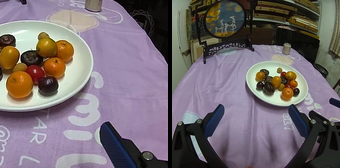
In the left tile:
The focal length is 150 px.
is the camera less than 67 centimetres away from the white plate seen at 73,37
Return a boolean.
True
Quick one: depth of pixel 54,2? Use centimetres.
55.9 centimetres.
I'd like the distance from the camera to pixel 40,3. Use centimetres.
53.3 centimetres.
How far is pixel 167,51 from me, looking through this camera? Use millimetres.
1422 millimetres.
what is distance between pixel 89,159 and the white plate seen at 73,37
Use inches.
9.8 inches.
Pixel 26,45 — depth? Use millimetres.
319 millimetres.
